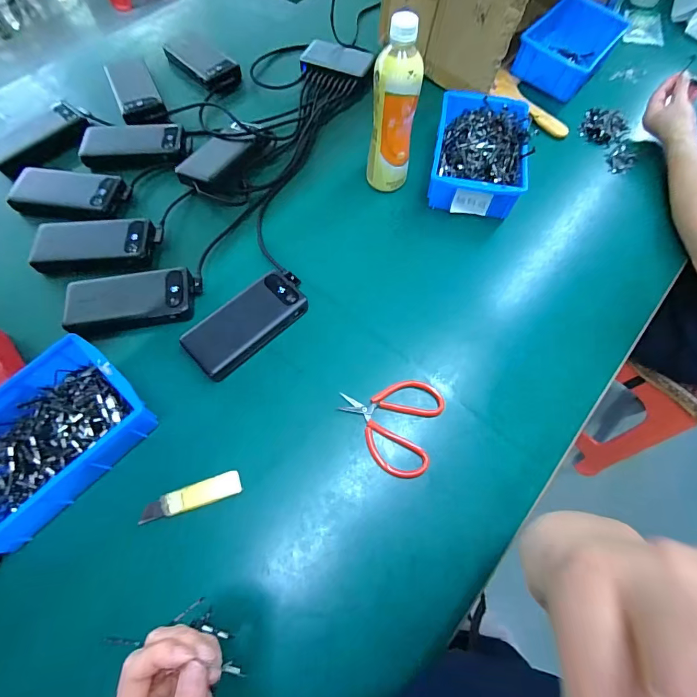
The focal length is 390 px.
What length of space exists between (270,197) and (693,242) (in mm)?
623

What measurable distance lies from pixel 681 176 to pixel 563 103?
26.8 centimetres

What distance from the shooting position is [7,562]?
0.401m

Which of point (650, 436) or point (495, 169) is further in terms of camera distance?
point (650, 436)

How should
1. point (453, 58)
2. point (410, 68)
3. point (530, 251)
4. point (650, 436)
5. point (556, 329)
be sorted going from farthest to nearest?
1. point (650, 436)
2. point (453, 58)
3. point (530, 251)
4. point (556, 329)
5. point (410, 68)

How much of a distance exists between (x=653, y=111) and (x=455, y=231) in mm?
419

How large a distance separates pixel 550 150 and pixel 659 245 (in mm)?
251

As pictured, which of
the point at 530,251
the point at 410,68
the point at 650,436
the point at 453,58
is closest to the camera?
the point at 410,68

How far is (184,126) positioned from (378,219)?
367 millimetres

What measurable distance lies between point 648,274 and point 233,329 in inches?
23.10

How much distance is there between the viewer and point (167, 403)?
0.461 metres

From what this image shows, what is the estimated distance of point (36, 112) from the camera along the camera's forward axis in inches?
27.28

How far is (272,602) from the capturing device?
399 millimetres

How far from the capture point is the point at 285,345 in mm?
511

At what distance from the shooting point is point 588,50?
780 mm

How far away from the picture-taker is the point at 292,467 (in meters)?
0.468

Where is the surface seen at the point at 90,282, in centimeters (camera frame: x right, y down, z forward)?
(-33.6, -8.6, 50.4)

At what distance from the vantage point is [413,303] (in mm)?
571

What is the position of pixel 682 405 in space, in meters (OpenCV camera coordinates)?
(0.695, 0.118, 0.805)

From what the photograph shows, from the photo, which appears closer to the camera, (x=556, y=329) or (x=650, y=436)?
(x=556, y=329)

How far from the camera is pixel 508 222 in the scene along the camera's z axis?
1.981 feet

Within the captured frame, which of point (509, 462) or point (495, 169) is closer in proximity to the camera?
point (509, 462)

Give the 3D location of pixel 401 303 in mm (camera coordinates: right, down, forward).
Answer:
(77, -67, 569)
